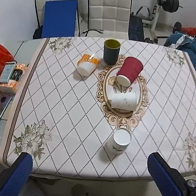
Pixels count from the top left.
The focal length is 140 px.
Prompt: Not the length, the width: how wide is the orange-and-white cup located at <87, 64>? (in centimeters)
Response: Roughly 10.1 centimeters.

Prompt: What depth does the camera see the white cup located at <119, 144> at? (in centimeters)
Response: The depth is 37.8 centimeters.

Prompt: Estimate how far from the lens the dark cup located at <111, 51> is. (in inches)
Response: Its depth is about 21.3 inches.

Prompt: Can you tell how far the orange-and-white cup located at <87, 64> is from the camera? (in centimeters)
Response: Estimated at 54.5 centimeters.

